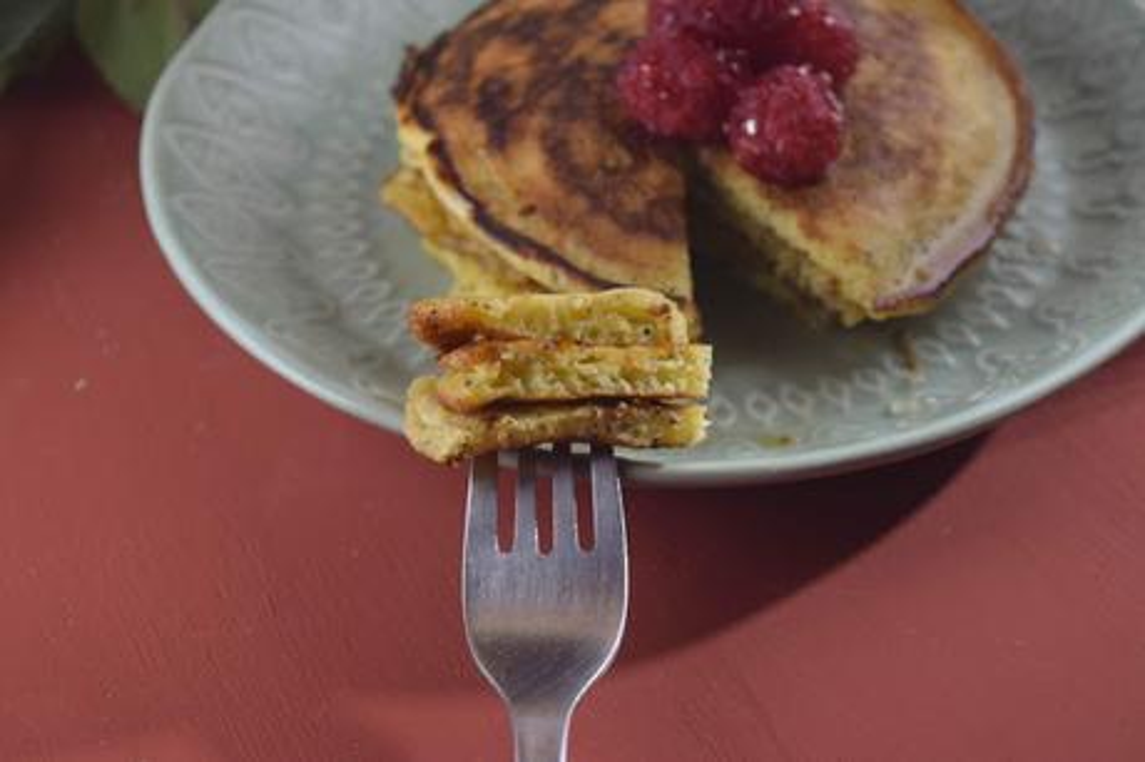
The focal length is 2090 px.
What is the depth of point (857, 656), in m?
0.349
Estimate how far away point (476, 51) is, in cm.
44.0
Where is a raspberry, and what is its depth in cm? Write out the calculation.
Location: (787, 128)
Edge pixels: (767, 180), (807, 70)
Size in the image = sqrt((807 - 767)^2 + (180 - 70)^2) = 117 px
Physical size: about 2.2 cm
Distance from the camera = focal length * physical size / size in the image = 2090 * 2.2 / 117 = 39.3 cm
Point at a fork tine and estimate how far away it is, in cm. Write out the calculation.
Location: (563, 501)
Edge pixels: (563, 444), (566, 551)
Size in the image = sqrt((566 - 563)^2 + (551 - 444)^2) = 107 px
Physical size: about 1.7 cm
Distance from the camera = focal length * physical size / size in the image = 2090 * 1.7 / 107 = 33.2 cm
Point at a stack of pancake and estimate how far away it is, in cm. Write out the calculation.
Location: (556, 374)
Edge pixels: (414, 382), (710, 369)
Size in the image = sqrt((710 - 414)^2 + (382 - 369)^2) = 296 px
Physical size: about 4.6 cm
Distance from the camera = focal length * physical size / size in the image = 2090 * 4.6 / 296 = 32.5 cm
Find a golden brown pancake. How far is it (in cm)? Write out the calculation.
Location: (543, 424)
Edge pixels: (406, 427), (705, 424)
Size in the image = sqrt((705 - 406)^2 + (427 - 424)^2) = 299 px
Physical size: about 4.7 cm
Distance from the camera = focal length * physical size / size in the image = 2090 * 4.7 / 299 = 32.9 cm
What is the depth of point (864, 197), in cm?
40.4
